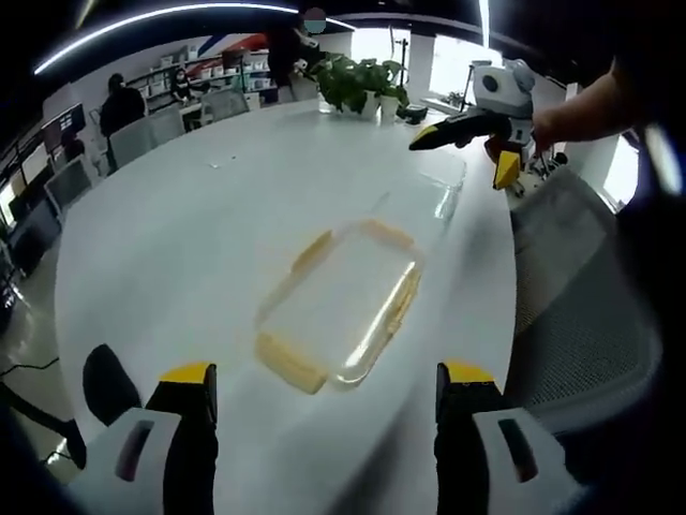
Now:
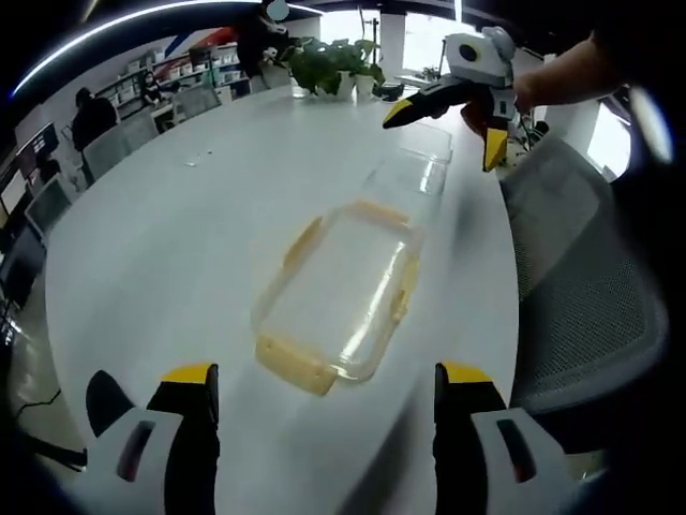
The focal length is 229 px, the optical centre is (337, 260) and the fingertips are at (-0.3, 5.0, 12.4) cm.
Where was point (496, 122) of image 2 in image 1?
[510, 147]
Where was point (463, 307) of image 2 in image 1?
[458, 328]
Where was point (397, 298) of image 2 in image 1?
[392, 313]
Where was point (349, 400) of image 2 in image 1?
[342, 404]
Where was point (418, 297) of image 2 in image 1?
[414, 314]
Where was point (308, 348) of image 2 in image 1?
[306, 351]
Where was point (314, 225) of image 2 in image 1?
[324, 238]
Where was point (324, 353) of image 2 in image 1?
[322, 357]
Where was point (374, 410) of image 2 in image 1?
[366, 415]
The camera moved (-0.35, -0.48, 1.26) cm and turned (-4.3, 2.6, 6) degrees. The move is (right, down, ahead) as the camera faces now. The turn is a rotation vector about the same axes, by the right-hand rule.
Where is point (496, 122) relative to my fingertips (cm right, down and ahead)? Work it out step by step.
Same point in image 1: (510, 147)
Lens distortion: too large to triangulate
Depth ≈ 15.4 cm
Right of the camera ≈ 16.0 cm
Down from the camera ≈ -13.7 cm
From the fingertips = (right, down, depth) - fingertips = (16.0, -13.7, 15.4) - (-0.3, 5.0, 12.4) = (16.3, -18.7, 3.0) cm
Would closing now pinch that exact spot? no
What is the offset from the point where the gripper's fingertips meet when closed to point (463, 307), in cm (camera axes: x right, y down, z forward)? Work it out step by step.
Same point in image 1: (458, 328)
Lens distortion: too large to triangulate
Depth ≈ 18.7 cm
Right of the camera ≈ 11.9 cm
Down from the camera ≈ 4.4 cm
From the fingertips = (right, down, depth) - fingertips = (11.9, 4.4, 18.7) - (-0.3, 5.0, 12.4) = (12.2, -0.6, 6.3) cm
Would closing now pinch that exact spot? no
